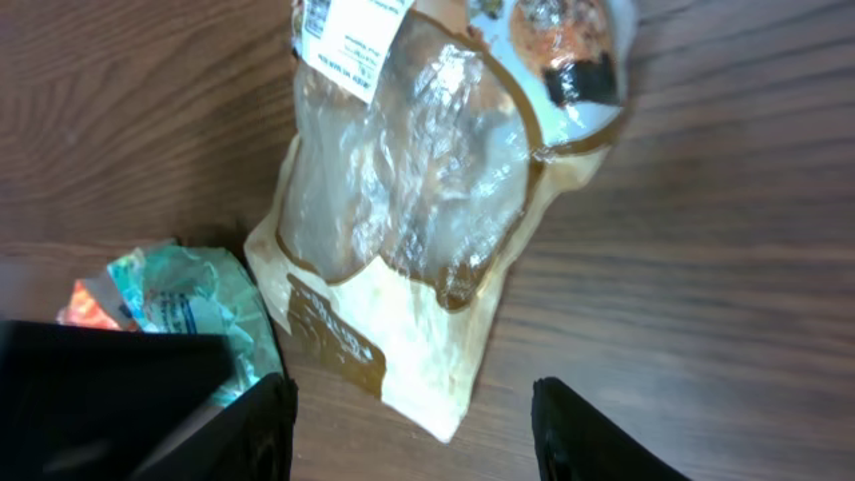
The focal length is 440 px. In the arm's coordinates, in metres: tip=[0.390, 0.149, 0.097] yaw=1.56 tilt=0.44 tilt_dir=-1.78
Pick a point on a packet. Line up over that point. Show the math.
Packet: at (396, 154)
Going straight down, the gripper lands at: (526, 250)
Gap right in the picture: about -0.049 m
Gap up in the picture: about 0.038 m
Picture right, in the arm's axes = (cos(yaw), sin(yaw)) = (cos(1.56), sin(1.56)) = (0.011, 1.000)
Picture up, in the arm's axes = (-sin(yaw), cos(yaw)) = (-1.000, 0.011)
Move = gap right * picture right + gap up * picture up = -0.049 * (0.011, 1.000) + 0.038 * (-1.000, 0.011) = (-0.039, -0.049) m
Goal = tip + move = (0.390, 0.149) + (-0.039, -0.049) = (0.351, 0.100) m
Distance to move = sqrt((-0.039)^2 + (-0.049)^2) = 0.063 m
Lined up to begin with (within 0.02 m)? 0.063 >= 0.02, so no
